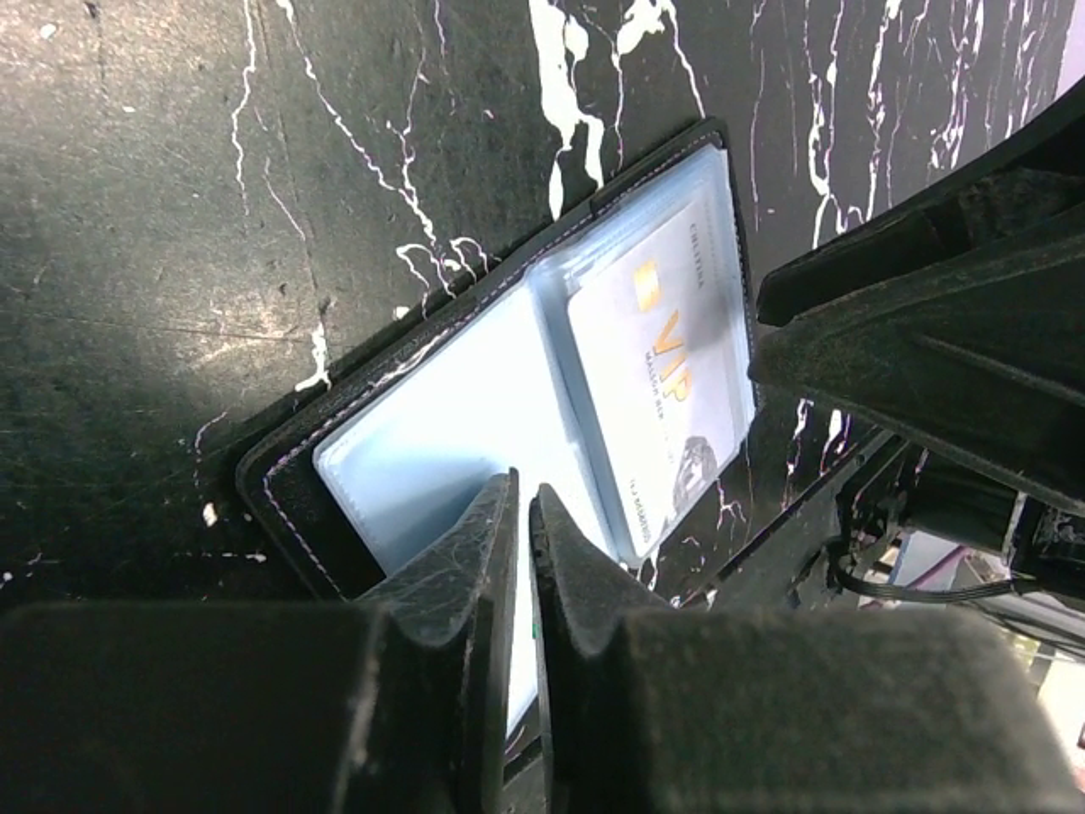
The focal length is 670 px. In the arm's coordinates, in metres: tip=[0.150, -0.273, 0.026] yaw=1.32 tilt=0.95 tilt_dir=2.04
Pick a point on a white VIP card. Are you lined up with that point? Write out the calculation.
White VIP card: pixel (650, 312)
Going straight down, the gripper lands at: (483, 479)
Offset right in the picture ~ 0.043 m
Offset up in the picture ~ 0.036 m
Picture right, in the arm's axes = (cos(yaw), sin(yaw)) = (cos(1.32), sin(1.32)) = (0.248, 0.969)
Picture up, in the arm's axes = (-sin(yaw), cos(yaw)) = (-0.969, 0.248)
Move = offset right * picture right + offset up * picture up = 0.043 * (0.248, 0.969) + 0.036 * (-0.969, 0.248) = (-0.024, 0.051) m
Goal = tip + move = (0.150, -0.273) + (-0.024, 0.051) = (0.126, -0.222) m
Distance to move = sqrt((-0.024)**2 + 0.051**2) = 0.056 m
Lined up (within 0.02 m)? 0.056 >= 0.02, so no
